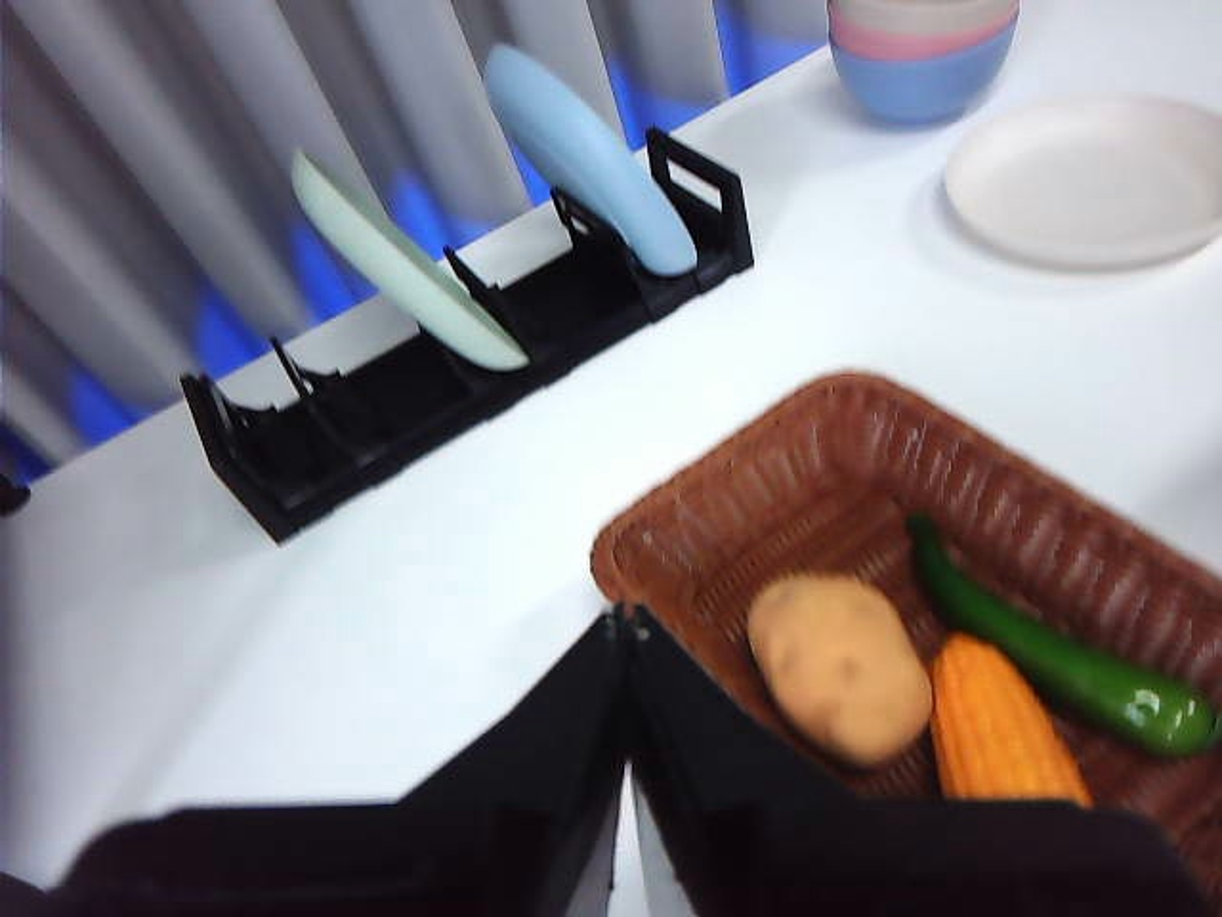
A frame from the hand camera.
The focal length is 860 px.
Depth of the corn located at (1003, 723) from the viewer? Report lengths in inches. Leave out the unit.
13.4
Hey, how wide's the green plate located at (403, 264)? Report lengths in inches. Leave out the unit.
1.4
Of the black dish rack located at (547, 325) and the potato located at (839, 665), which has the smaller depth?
potato
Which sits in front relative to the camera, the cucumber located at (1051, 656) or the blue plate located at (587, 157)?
cucumber
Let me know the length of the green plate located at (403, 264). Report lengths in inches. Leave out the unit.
7.0
